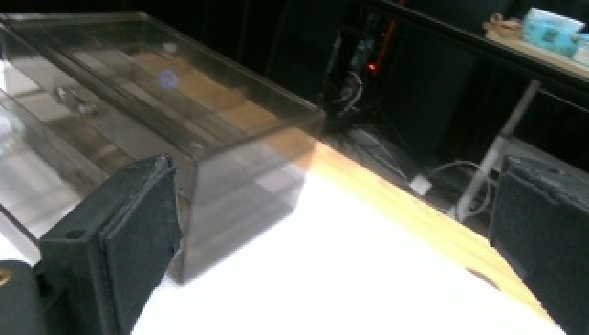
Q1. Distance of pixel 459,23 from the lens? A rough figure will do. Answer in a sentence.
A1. The distance from the camera to pixel 459,23 comes out to 1.5 metres.

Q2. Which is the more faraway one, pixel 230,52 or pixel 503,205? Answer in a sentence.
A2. From the camera's viewpoint, the farther of pixel 230,52 and pixel 503,205 is pixel 230,52.

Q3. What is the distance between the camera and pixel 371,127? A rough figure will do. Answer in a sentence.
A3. The z-distance from the camera to pixel 371,127 is 2.0 metres.

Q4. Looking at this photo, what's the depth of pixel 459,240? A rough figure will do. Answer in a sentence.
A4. Seen from the camera, pixel 459,240 lies at a depth of 0.4 metres.

